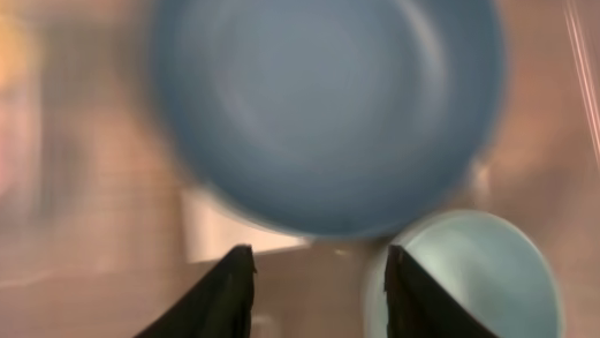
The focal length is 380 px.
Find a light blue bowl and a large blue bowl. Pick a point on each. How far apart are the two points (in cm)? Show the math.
Light blue bowl: at (478, 280), depth: about 25.0 cm
Large blue bowl: at (327, 62), depth: about 25.0 cm
Gap in the image plane: about 17.8 cm
Depth gap = 25.0 - 25.0 = 0.0 cm
Total distance = sqrt(gap in the image plane^2 + depth gap^2) = sqrt(17.8^2 + 0.0^2) = 17.8 cm
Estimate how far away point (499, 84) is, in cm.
21.3
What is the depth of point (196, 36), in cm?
22.8
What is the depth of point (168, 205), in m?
0.241
